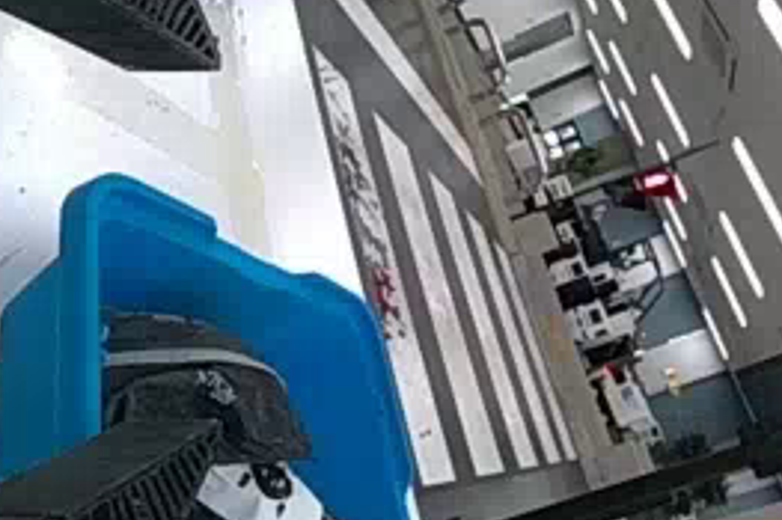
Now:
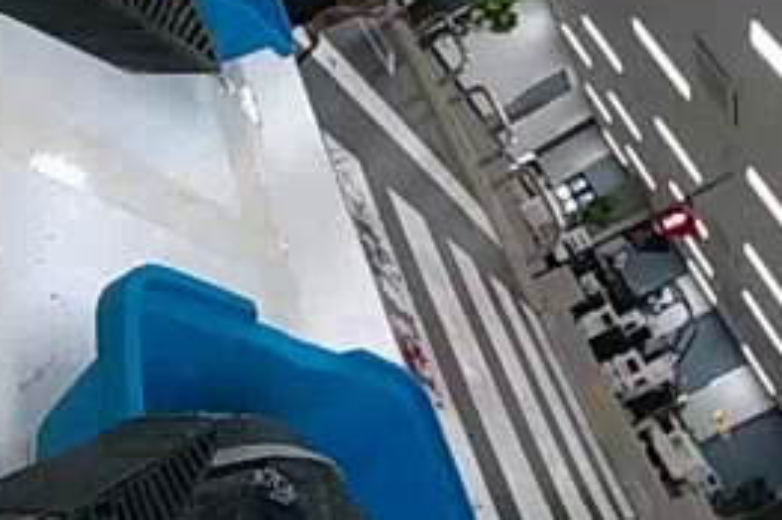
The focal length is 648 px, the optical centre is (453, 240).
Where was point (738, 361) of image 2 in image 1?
[698, 323]
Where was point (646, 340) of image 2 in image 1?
[612, 293]
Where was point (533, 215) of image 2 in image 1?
[518, 157]
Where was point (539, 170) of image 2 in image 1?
[529, 113]
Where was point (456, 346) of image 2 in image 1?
[424, 279]
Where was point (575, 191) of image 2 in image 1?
[563, 138]
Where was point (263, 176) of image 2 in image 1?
[241, 92]
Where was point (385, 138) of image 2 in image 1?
[377, 61]
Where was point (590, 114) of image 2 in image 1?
[588, 61]
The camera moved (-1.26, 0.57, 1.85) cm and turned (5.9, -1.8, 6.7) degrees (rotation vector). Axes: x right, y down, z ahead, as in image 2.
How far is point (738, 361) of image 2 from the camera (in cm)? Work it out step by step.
In image 1: (698, 323)
Lens distortion: small
Without the rotation = (698, 323) rotated by (-5.9, 1.8, -6.7) degrees = (738, 362)
Parallax in y = 362 - 361 = 1 px, too small to triangulate
Estimated depth ≈ 869.0 cm
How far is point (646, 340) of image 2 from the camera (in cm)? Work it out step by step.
In image 1: (612, 293)
Lens distortion: small
Without the rotation = (612, 293) rotated by (-5.9, 1.8, -6.7) degrees = (645, 341)
Parallax in x = 645 - 646 = -1 px, too small to triangulate
Estimated depth ≈ 857.6 cm
